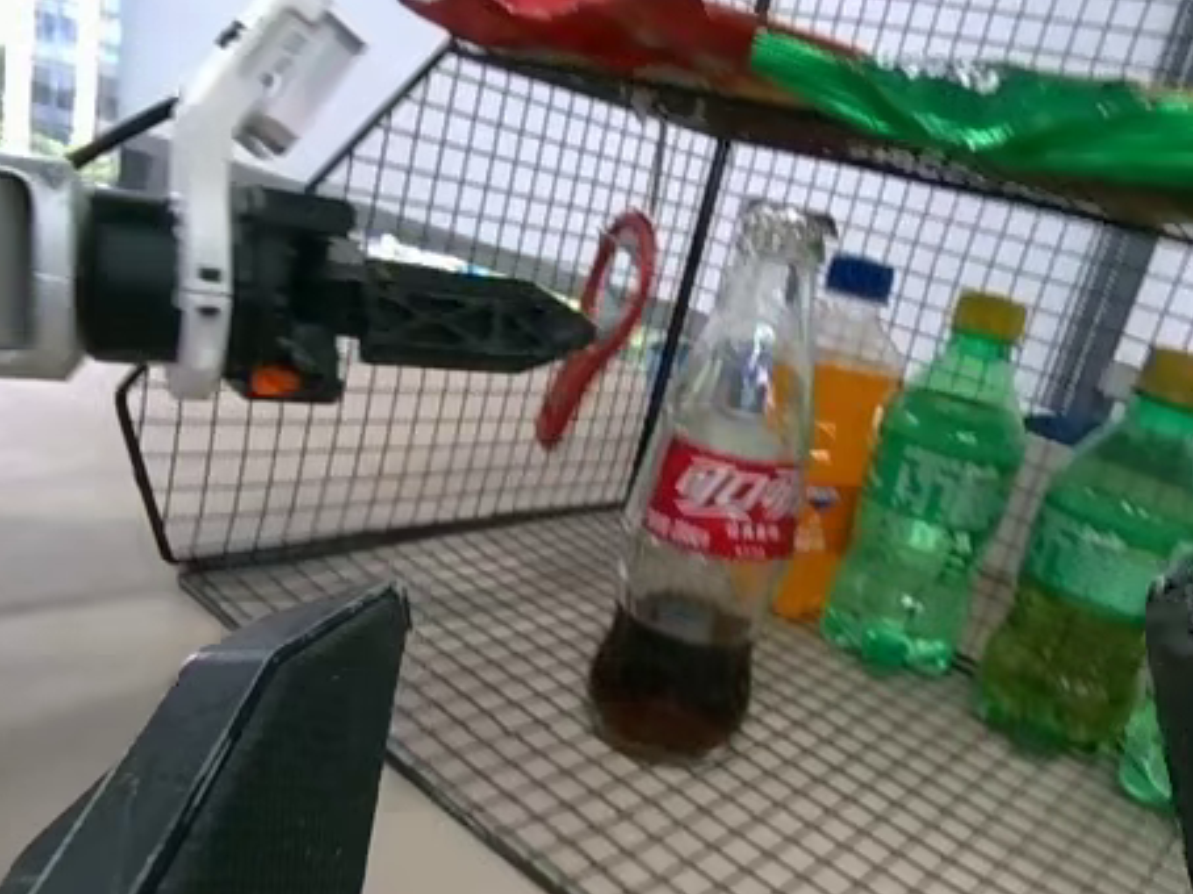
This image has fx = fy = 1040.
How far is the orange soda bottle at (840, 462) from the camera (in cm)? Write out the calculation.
True span ≈ 15.1 cm
Edges: (819, 612), (869, 261)
Span in pixels = √((869 − 819)² + (612 − 261)²) = 355 px
Depth = focal length × true span ÷ span in pixels = 1040 × 15.1 ÷ 355 = 44.2 cm
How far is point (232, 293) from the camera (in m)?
0.28
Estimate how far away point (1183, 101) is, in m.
0.22
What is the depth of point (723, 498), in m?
0.31
